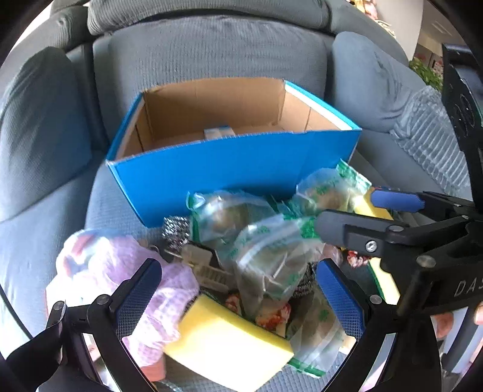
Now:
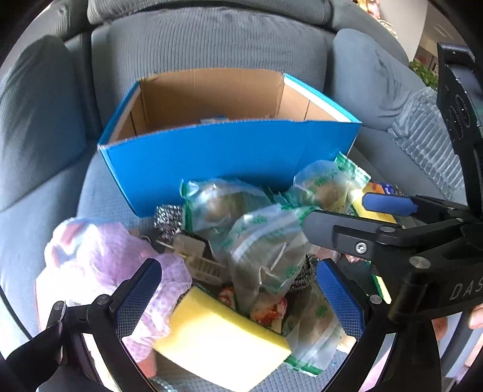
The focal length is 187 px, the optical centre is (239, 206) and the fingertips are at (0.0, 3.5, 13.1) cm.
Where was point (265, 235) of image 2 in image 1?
[268, 245]
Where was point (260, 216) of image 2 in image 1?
[264, 226]
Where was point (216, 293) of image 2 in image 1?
[223, 300]
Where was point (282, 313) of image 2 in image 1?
[286, 317]
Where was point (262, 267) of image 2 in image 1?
[265, 275]
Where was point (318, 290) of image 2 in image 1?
[320, 295]
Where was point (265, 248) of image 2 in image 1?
[268, 258]
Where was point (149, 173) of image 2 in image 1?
[157, 186]
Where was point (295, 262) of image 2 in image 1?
[296, 270]
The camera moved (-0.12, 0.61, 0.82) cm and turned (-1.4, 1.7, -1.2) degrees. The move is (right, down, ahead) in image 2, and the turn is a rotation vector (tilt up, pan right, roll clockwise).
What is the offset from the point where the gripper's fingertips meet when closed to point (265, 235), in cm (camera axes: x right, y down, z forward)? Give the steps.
Match in image 1: (268, 245)
Lens distortion: small
Corrected for the turn = (268, 245) rotated by (1.4, -1.7, 1.2) degrees = (261, 241)
Shift in y = 241 − 235 = 6 px, too small to triangulate
Depth by eye ≈ 13.5 cm
Right of the camera = (x − centre x) × depth ÷ focal length = (265 − 239) × 13.5 ÷ 187 = 1.9 cm
Down from the camera = (y − centre y) × depth ÷ focal length = (235 − 206) × 13.5 ÷ 187 = 2.1 cm
From the fingertips = (right, down, depth) − fingertips = (1.9, 2.1, 13.5) − (0.0, 3.5, 13.1) = (1.9, -1.4, 0.4) cm
If I closed now, would that point be between the fingertips? maybe
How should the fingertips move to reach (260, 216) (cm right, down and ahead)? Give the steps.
Match in image 1: (264, 226)
Lens distortion: small
Corrected for the turn = (264, 226) rotated by (1.4, -1.7, 1.2) degrees = (258, 222)
Shift in y = 222 − 216 = 6 px, too small to triangulate
Depth by eye ≈ 15.8 cm
Right of the camera = (x − centre x) × depth ÷ focal length = (260 − 239) × 15.8 ÷ 187 = 1.8 cm
Down from the camera = (y − centre y) × depth ÷ focal length = (216 − 206) × 15.8 ÷ 187 = 0.8 cm
From the fingertips = (right, down, depth) − fingertips = (1.8, 0.8, 15.8) − (0.0, 3.5, 13.1) = (1.8, -2.7, 2.7) cm
If I closed now, would that point be between the fingertips? no
